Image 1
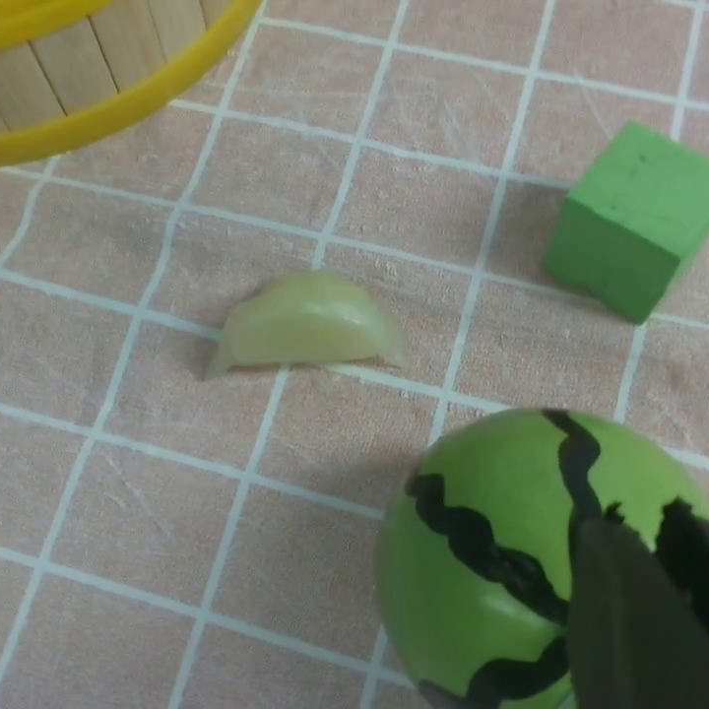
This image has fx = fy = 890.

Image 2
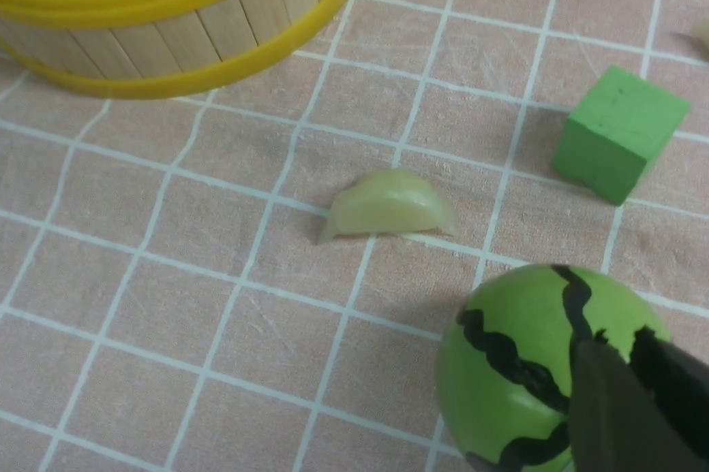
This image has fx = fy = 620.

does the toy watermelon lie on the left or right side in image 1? right
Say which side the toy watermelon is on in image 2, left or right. right
